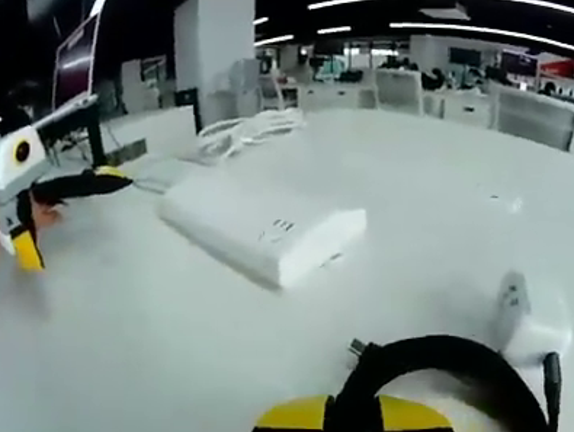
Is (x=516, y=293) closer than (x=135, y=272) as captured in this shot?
Yes

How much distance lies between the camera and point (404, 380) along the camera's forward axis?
0.125 m

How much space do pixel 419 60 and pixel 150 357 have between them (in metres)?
5.224

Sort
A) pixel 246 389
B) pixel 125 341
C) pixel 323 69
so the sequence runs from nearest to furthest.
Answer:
pixel 246 389
pixel 125 341
pixel 323 69

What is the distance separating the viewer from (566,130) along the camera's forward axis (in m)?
0.893

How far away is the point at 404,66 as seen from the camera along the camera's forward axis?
431.6 centimetres

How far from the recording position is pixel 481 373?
0.101m

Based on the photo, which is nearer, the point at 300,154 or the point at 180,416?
the point at 180,416

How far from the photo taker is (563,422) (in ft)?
0.255

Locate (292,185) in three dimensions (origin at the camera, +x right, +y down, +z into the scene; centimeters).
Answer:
(0.6, -3.7, 37.4)

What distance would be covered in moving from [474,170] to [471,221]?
18.2 cm

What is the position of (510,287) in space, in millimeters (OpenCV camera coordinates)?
(113, 34, 123)

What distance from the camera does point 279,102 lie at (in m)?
3.078

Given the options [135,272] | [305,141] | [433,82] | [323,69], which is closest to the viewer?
[135,272]

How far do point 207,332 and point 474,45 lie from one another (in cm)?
521.9

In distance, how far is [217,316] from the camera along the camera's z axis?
0.190m

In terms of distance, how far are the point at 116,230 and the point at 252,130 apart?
0.331 m

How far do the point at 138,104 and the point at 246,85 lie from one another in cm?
274.1

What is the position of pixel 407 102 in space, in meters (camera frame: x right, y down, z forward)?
(0.873, -0.905, 2.133)

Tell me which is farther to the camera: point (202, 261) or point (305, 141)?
point (305, 141)

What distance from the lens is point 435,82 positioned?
2483 mm

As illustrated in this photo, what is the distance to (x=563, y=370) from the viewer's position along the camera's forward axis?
103 mm

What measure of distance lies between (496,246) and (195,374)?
0.251 meters
